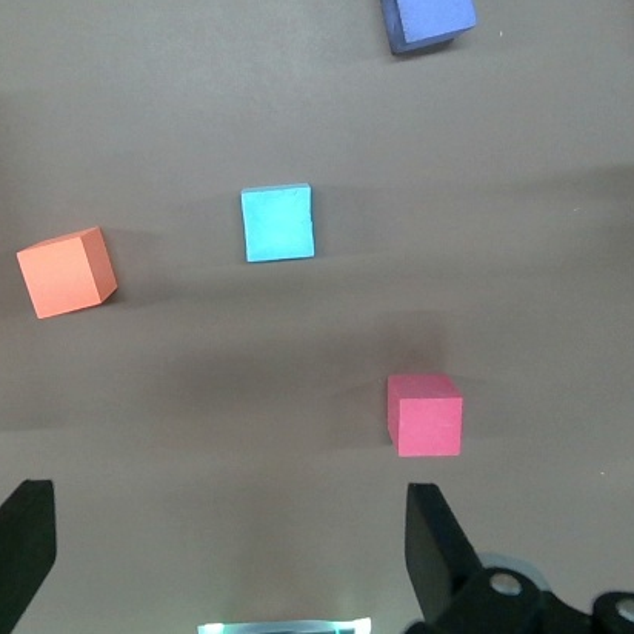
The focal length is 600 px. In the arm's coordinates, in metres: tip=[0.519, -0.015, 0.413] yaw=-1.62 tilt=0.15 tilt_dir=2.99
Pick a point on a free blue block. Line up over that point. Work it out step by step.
Free blue block: pixel (280, 222)
Where the gripper would land: (264, 243)
Gap right in the picture ≈ 0.014 m
Gap up in the picture ≈ 0.019 m
Picture right, in the arm's axes = (cos(yaw), sin(yaw)) = (cos(-1.62), sin(-1.62)) = (-0.049, -0.999)
Picture up, in the arm's axes = (-sin(yaw), cos(yaw)) = (0.999, -0.049)
Move = gap right · picture right + gap up · picture up = 0.014 · (-0.049, -0.999) + 0.019 · (0.999, -0.049) = (0.018, -0.015) m
New position = tip + move = (0.519, -0.015) + (0.018, -0.015) = (0.537, -0.030) m
Distance to move = √(0.018² + (-0.015)²) = 0.023 m
Already lined up (within 0.02 m)? 0.023 ≥ 0.02, so no
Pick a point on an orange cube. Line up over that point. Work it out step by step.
Orange cube: pixel (68, 273)
Where the gripper would land: (264, 243)
Gap right in the picture ≈ -0.171 m
Gap up in the picture ≈ -0.022 m
Picture right, in the arm's axes = (cos(yaw), sin(yaw)) = (cos(-1.62), sin(-1.62)) = (-0.049, -0.999)
Picture up, in the arm's axes = (-sin(yaw), cos(yaw)) = (0.999, -0.049)
Move = gap right · picture right + gap up · picture up = -0.171 · (-0.049, -0.999) + (-0.022) · (0.999, -0.049) = (-0.014, 0.172) m
New position = tip + move = (0.519, -0.015) + (-0.014, 0.172) = (0.505, 0.157) m
Distance to move = √((-0.014)² + 0.172²) = 0.173 m
Already lined up (within 0.02 m)? 0.173 ≥ 0.02, so no
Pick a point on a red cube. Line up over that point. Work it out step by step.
Red cube: pixel (423, 414)
Where the gripper would land: (264, 243)
Gap right in the picture ≈ 0.143 m
Gap up in the picture ≈ -0.163 m
Picture right, in the arm's axes = (cos(yaw), sin(yaw)) = (cos(-1.62), sin(-1.62)) = (-0.049, -0.999)
Picture up, in the arm's axes = (-sin(yaw), cos(yaw)) = (0.999, -0.049)
Move = gap right · picture right + gap up · picture up = 0.143 · (-0.049, -0.999) + (-0.163) · (0.999, -0.049) = (-0.170, -0.135) m
New position = tip + move = (0.519, -0.015) + (-0.170, -0.135) = (0.349, -0.150) m
Distance to move = √((-0.170)² + (-0.135)²) = 0.217 m
Already lined up (within 0.02 m)? 0.217 ≥ 0.02, so no
